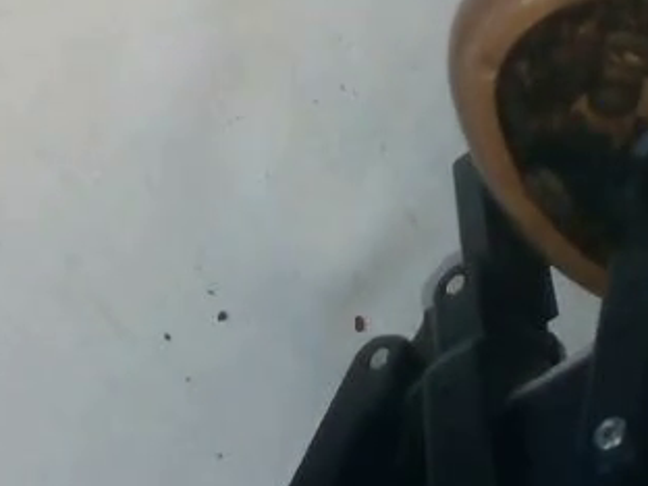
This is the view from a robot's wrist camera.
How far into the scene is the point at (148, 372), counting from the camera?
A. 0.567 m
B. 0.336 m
A
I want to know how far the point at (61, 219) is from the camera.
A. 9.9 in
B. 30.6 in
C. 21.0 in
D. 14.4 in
C
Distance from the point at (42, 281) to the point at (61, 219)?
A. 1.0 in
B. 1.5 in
B
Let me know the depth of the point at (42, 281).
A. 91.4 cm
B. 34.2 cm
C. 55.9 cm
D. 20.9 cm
C
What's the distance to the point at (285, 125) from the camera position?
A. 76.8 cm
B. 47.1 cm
B
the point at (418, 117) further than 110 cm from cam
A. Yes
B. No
B
